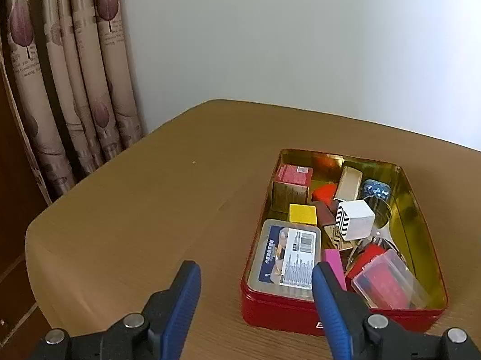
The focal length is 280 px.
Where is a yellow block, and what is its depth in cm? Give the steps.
Position in the image: (302, 214)
Endpoints: (288, 213), (316, 216)
Size in pixels = sqrt((316 - 288)^2 + (216 - 213)^2) = 28 px
True size ≈ 3.1 cm
Depth = focal length * true size / size in pixels = 280 * 3.1 / 28 = 31.0 cm
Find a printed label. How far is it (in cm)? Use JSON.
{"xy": [289, 255], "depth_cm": 25.3}
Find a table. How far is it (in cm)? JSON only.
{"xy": [151, 214], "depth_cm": 35.9}
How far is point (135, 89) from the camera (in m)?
0.847
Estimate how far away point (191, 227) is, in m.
0.340
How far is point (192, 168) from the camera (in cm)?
45.3
